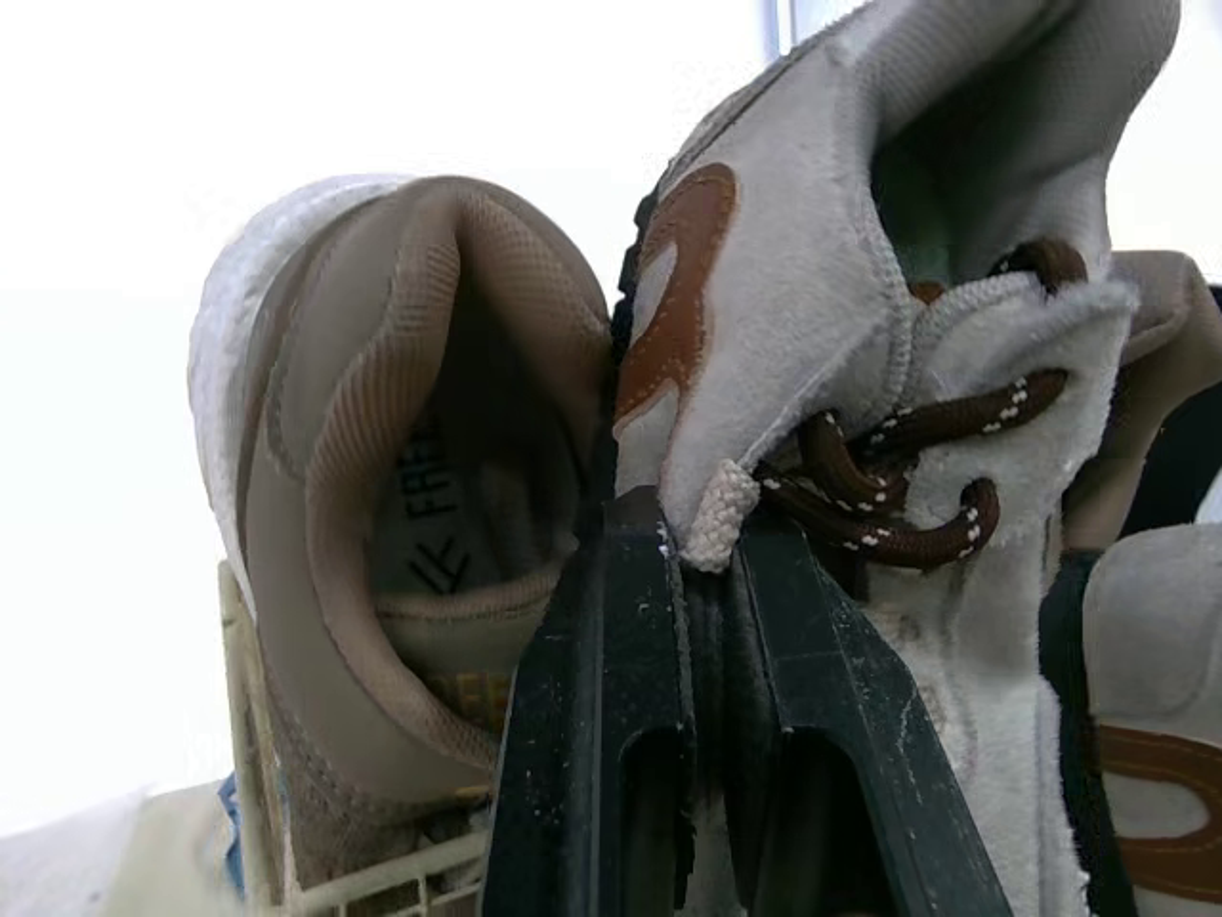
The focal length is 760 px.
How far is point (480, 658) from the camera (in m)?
0.11
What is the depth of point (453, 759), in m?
0.10
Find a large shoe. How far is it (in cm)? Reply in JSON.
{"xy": [875, 253], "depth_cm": 7.6}
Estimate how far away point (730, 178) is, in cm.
9.6
